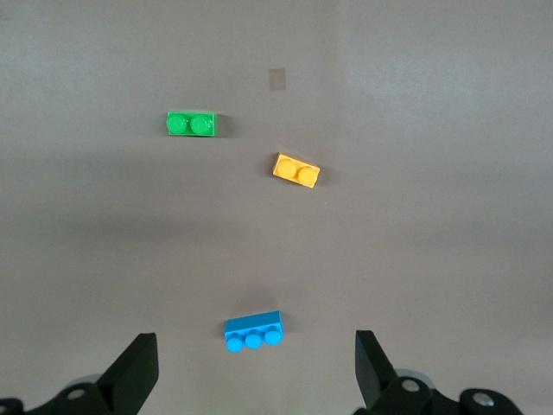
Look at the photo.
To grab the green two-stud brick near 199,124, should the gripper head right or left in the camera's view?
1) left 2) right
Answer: 1
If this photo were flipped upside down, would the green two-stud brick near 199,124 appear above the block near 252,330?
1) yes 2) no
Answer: 2
